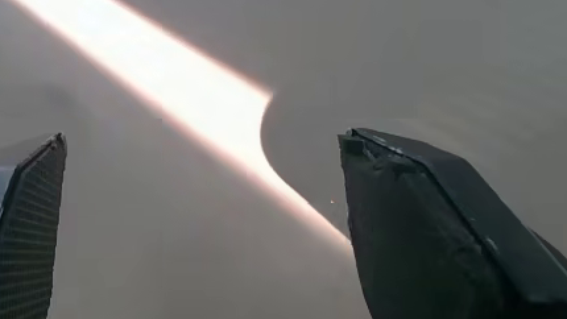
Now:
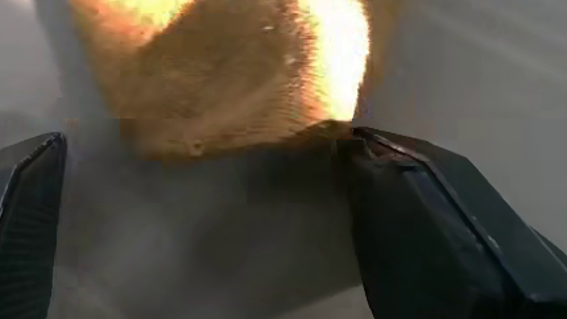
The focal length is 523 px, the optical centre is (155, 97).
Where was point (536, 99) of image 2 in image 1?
hidden
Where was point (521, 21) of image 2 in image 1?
[437, 136]
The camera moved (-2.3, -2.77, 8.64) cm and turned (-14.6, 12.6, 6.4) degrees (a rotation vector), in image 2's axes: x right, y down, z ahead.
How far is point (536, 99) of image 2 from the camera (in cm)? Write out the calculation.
In image 1: hidden, so can't triangulate
Estimated depth ≈ 10.3 cm
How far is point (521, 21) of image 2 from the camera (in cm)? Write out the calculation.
In image 1: (437, 136)
Lens distortion: too large to triangulate
Estimated depth ≈ 11.1 cm
